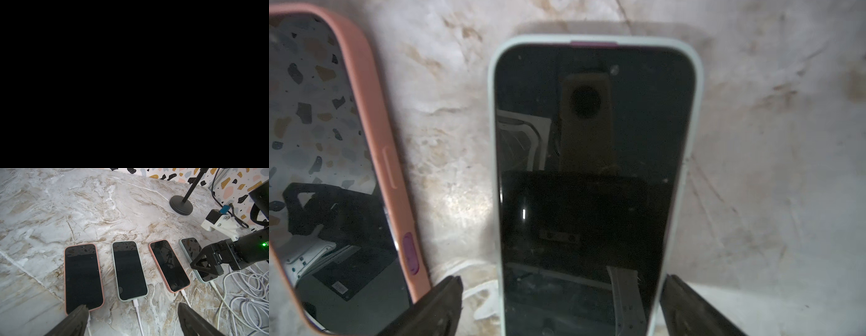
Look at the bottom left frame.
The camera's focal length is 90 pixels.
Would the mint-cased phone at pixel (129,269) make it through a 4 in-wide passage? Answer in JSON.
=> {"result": true}
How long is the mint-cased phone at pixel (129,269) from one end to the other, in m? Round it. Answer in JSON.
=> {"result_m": 0.15}
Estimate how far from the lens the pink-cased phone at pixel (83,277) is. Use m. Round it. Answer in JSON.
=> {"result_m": 0.21}
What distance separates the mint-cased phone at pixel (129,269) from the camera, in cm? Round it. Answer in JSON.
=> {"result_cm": 24}
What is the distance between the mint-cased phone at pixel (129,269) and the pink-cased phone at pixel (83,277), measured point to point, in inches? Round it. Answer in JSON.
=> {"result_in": 4}
